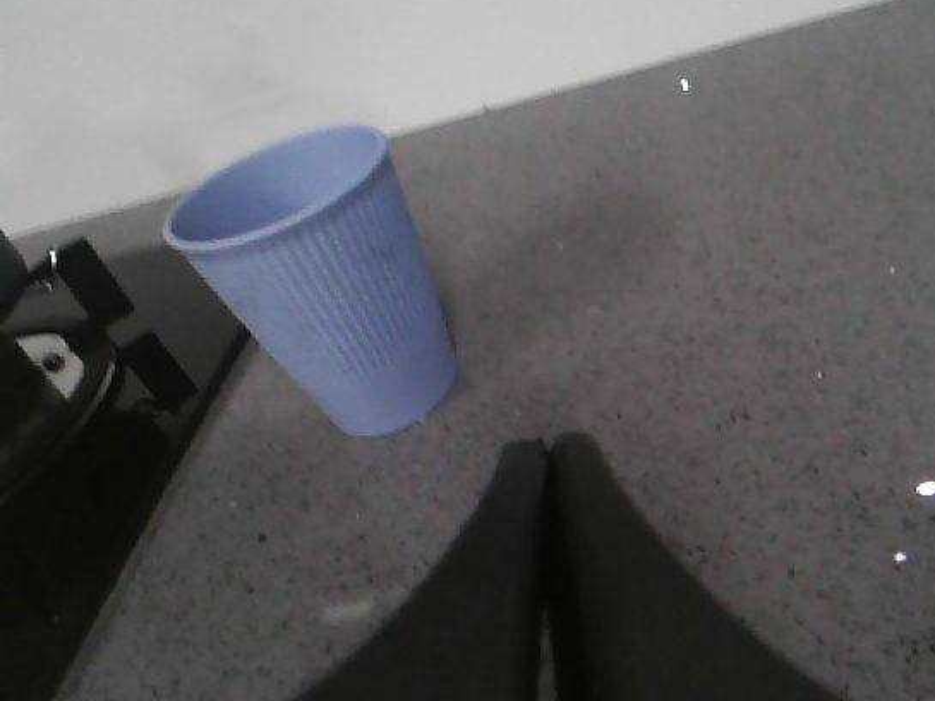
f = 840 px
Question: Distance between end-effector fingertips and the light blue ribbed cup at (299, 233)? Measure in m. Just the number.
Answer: 0.175

